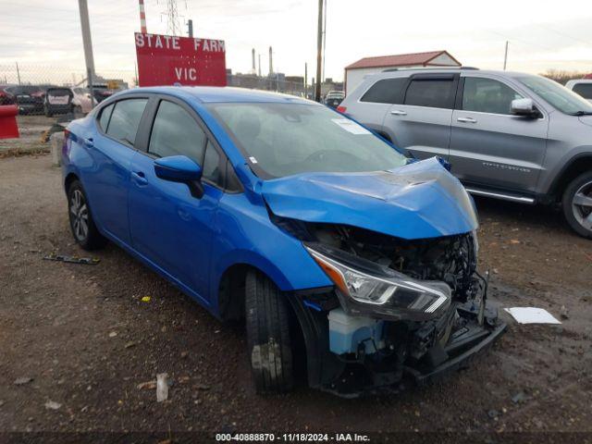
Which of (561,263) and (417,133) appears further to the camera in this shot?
(417,133)

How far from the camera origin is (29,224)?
5641mm

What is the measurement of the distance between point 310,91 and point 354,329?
28.0 meters

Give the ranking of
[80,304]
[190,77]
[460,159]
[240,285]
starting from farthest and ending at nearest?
[190,77] → [460,159] → [80,304] → [240,285]

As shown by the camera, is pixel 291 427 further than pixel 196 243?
No

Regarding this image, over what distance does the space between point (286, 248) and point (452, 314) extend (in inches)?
39.2

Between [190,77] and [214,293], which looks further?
[190,77]

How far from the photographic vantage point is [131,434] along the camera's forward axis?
7.66 ft

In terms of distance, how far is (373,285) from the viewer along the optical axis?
7.04ft

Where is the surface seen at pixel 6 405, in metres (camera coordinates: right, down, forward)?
(-1.54, 0.98, 2.52)

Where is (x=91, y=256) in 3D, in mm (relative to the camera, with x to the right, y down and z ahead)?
(-1996, 338, 4613)

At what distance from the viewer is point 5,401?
2549mm

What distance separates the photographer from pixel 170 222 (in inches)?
122

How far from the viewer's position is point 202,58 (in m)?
10.9

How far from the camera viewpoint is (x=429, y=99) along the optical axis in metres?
6.60

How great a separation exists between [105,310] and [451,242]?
2.56m

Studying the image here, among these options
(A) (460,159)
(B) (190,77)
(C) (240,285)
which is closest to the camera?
(C) (240,285)

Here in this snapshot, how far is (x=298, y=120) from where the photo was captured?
3461mm

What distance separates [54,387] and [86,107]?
20544 millimetres

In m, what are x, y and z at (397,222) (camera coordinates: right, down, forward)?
(0.49, 0.00, 2.27)

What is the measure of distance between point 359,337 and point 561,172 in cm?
433

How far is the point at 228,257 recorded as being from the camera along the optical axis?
2625mm

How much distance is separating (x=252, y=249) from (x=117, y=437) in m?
1.12
